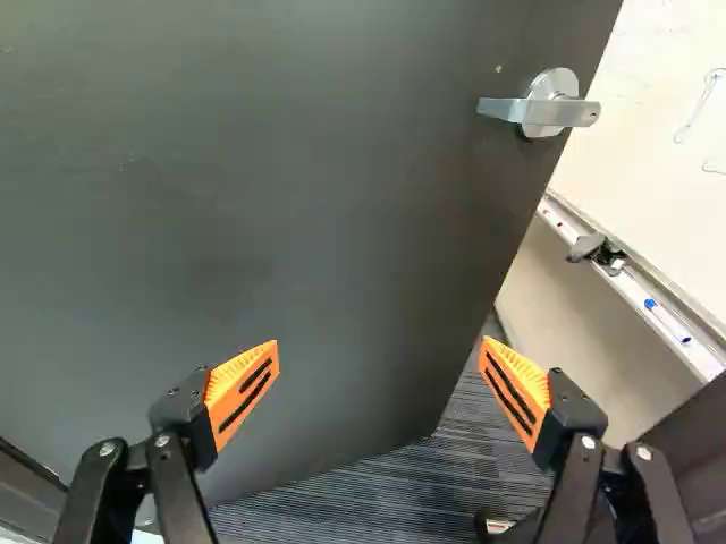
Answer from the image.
(1) Distance of the carpet located at column 454, row 482 from the lens (centimetres)? Leave out the unit.
Solution: 87.0
(2) Along the viewing direction, how far away is the door located at column 283, row 226 (centimetres)? Leave out the unit.
Solution: 35.2
